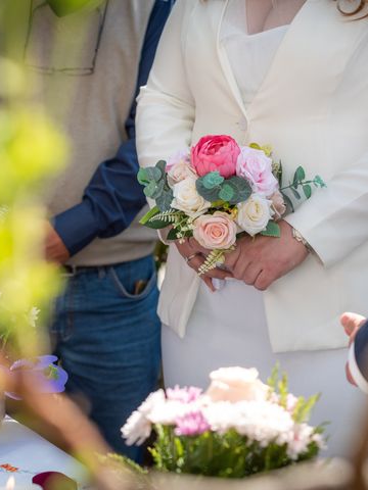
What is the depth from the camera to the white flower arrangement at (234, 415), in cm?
174.8
